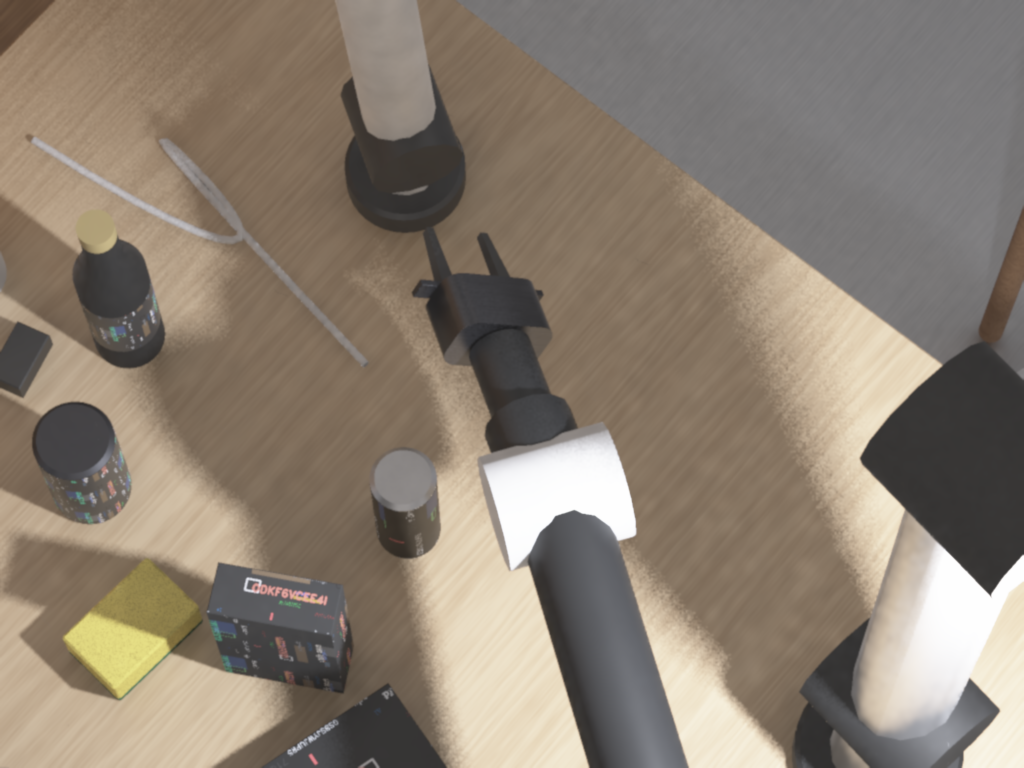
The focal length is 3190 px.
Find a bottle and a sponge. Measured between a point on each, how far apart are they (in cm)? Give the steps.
Bottle: pixel (116, 294), depth: about 253.2 cm
Sponge: pixel (133, 629), depth: about 255.1 cm
Gap in the image plane: about 26.8 cm
Depth gap = 255.1 - 253.2 = 1.9 cm
Straight-line distance = sqrt(gap in the image plane^2 + depth gap^2) = sqrt(26.8^2 + 1.9^2) = 26.9 cm
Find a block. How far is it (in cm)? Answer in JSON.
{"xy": [22, 358], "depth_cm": 265.1}
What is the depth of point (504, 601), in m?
2.600
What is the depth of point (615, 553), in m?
2.300
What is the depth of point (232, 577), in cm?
242.8
